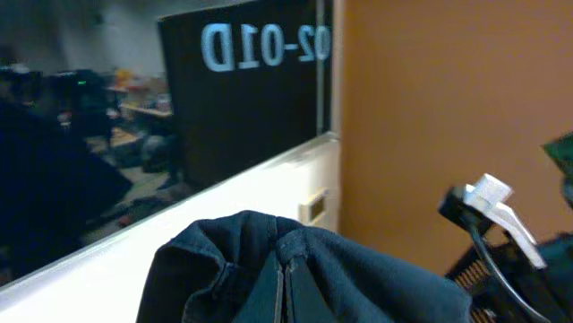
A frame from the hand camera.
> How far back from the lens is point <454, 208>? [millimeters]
254
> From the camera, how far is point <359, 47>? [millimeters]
711
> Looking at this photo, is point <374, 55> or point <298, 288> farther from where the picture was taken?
point <374, 55>
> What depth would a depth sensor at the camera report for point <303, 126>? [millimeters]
749
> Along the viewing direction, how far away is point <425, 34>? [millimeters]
617
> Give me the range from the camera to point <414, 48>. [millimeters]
638
